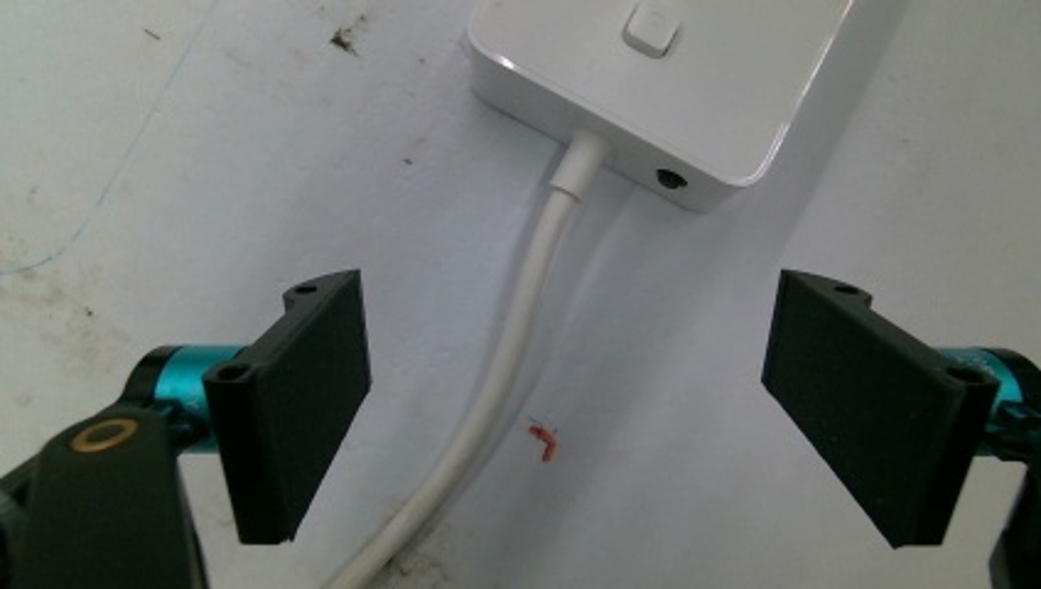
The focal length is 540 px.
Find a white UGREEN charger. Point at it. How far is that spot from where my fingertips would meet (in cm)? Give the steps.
Where the fingertips would meet: at (566, 329), depth: about 11.4 cm
White UGREEN charger: at (673, 74), depth: about 13.5 cm
Ahead = object depth - fingertip depth = 13.5 - 11.4 = 2.1 cm
Right of the fingertips: about 2.9 cm
Down from the fingertips: about -6.3 cm
Total distance = sqrt(ahead^2 + right^2 + down^2) = sqrt(2.1^2 + 2.9^2 + (-6.3)^2) = 7.2 cm
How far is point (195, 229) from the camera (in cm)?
16.0
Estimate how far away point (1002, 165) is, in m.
0.166
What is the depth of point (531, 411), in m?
0.159
